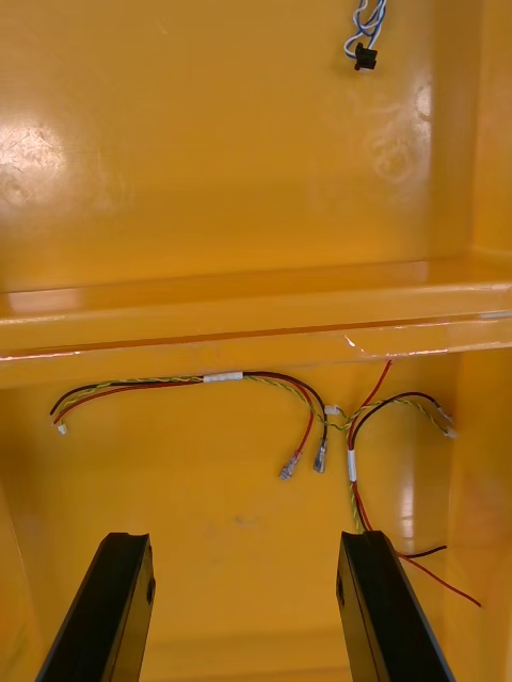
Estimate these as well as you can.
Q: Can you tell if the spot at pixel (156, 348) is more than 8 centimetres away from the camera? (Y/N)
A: Y
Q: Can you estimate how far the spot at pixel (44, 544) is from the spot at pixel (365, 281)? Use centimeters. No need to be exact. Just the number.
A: 27
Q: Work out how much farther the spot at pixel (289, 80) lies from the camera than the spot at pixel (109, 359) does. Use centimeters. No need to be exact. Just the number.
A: 3
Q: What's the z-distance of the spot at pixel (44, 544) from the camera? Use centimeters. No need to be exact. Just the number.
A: 29
